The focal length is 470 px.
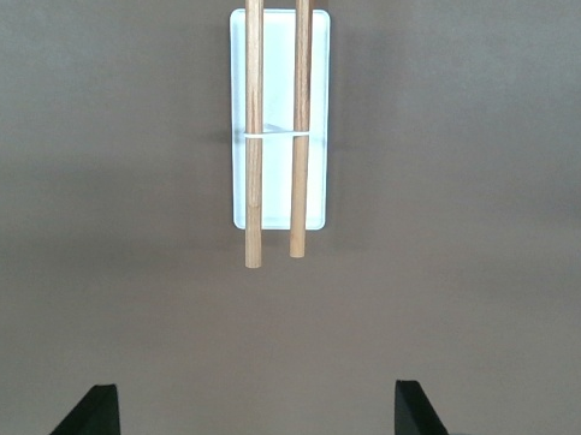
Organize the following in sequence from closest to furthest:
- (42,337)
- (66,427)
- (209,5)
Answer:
1. (66,427)
2. (209,5)
3. (42,337)

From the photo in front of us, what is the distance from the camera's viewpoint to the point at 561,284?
56.6 cm

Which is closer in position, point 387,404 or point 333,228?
point 333,228

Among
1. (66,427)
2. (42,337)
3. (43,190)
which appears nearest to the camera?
(66,427)

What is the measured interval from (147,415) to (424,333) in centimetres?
37.4

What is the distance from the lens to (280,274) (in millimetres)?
563

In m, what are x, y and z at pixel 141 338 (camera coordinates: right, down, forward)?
(-0.187, 0.151, 0.583)

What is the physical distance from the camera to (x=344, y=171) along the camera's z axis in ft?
1.745

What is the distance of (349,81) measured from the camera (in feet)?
1.663

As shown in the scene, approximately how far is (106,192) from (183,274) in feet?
0.429

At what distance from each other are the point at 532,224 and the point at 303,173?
30.2 cm

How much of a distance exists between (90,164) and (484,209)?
456mm

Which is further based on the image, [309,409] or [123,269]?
[309,409]

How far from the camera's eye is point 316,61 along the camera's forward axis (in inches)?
19.51

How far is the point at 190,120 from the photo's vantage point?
0.517 m

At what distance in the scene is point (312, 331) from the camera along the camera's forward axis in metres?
0.581

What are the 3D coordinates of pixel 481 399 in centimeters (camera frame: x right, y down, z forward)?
(24.9, 23.8, 60.6)

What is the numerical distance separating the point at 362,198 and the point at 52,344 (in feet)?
1.399

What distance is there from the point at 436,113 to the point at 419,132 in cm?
2.7

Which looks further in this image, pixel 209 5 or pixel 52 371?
pixel 52 371

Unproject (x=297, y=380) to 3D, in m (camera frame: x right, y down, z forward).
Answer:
(0.009, 0.209, 0.599)

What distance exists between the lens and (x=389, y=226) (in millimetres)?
548

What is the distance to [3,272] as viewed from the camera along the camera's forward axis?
1.834 ft
